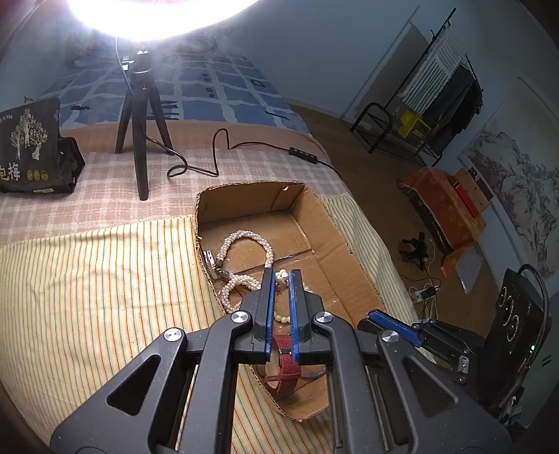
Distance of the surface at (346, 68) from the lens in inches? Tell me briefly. The camera is 57.5 inches from the surface at (346, 68).
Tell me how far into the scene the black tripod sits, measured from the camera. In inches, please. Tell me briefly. About 8.4 inches from the camera.
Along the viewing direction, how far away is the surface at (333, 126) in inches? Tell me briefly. Close to 66.1 inches.
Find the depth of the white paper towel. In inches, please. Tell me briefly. No white paper towel in view, so I can't say.
